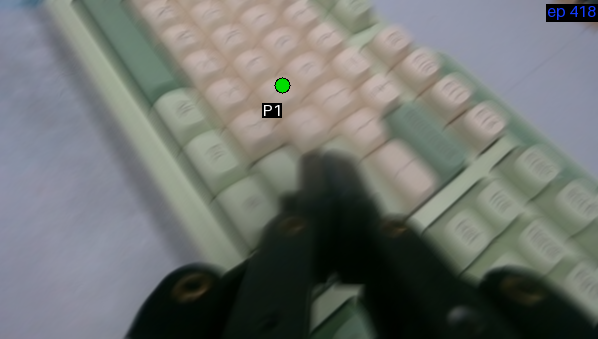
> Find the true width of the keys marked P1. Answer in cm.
1.7
